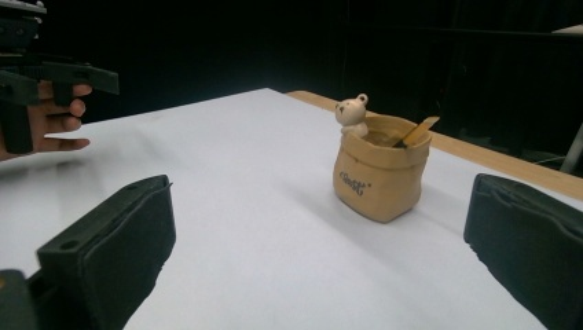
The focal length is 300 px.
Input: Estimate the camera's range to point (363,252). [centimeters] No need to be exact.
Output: 25 centimeters
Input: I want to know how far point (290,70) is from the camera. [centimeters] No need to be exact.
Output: 149 centimeters
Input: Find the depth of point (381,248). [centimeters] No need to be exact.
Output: 25 centimeters
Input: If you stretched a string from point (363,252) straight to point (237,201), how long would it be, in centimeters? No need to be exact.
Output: 14 centimeters
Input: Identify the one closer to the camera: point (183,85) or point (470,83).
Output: Point (183,85)
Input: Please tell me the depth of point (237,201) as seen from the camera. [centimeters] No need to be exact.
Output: 31 centimeters
